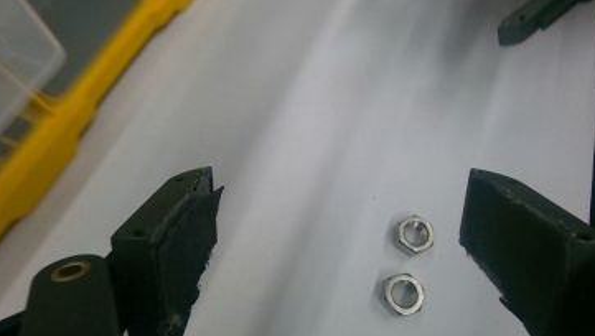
Estimate depth: the spot at pixel (290,254).
A. 46.2 cm
B. 10.1 cm
C. 98.7 cm
D. 21.6 cm
D
In this picture, how far from the camera is the spot at pixel (2,284)?
A. 40.2 cm
B. 21.2 cm
B
Need depth of the spot at pixel (284,270) from the camera.
A. 41.1 cm
B. 21.2 cm
C. 79.6 cm
D. 11.0 cm
B
Could you estimate how far the spot at pixel (355,205) is from the camera?
A. 11.7 cm
B. 22.8 cm
B
Tell me if the spot at pixel (205,116) is nearer to the camera than 20 cm.
A. Yes
B. No
B
Tell me how far into the scene the spot at pixel (574,30) sits, measured from the camera.
A. 28.7 cm
B. 14.2 cm
A
